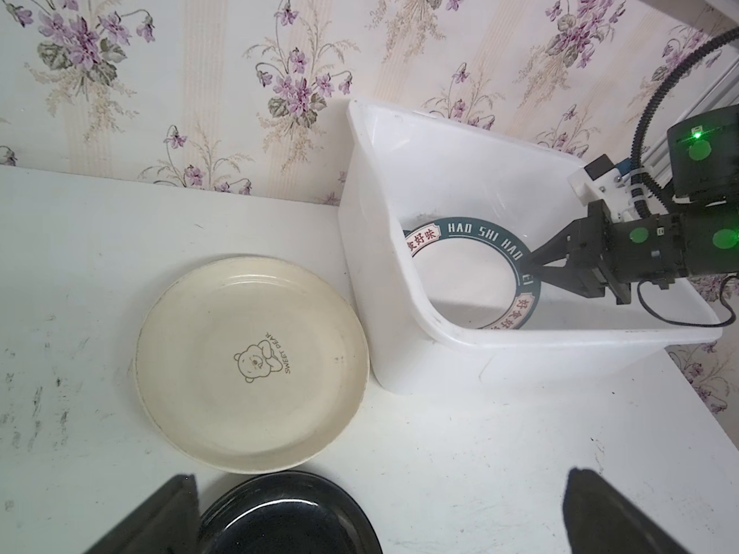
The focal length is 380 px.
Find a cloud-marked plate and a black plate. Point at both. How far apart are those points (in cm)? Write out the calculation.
Cloud-marked plate: pixel (251, 365), depth ≈ 35.0 cm
Black plate: pixel (288, 547), depth ≈ 27.7 cm
Offset in the image plane ≈ 12.2 cm
Depth offset = 35.0 - 27.7 = 7.3 cm
Straight-line distance = sqrt(offset in the image plane^2 + depth offset^2) = sqrt(12.2^2 + 7.3^2) = 14.2 cm
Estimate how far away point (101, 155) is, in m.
0.425
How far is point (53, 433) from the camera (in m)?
0.269
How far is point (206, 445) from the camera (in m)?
0.297
